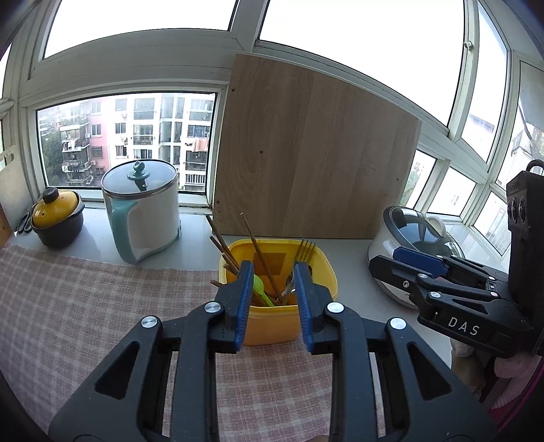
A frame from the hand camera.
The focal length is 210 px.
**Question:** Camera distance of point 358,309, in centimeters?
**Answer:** Point 358,309 sits about 38.3 cm away.

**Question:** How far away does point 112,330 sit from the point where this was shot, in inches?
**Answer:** Around 8.9 in.

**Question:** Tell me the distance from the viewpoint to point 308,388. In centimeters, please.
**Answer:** The depth is 23.2 cm.

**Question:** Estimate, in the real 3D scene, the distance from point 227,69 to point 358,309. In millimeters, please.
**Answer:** Best guess: 573 mm.

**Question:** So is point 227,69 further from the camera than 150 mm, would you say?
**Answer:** Yep

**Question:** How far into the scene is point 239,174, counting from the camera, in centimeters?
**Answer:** The camera is 44.1 cm from point 239,174.

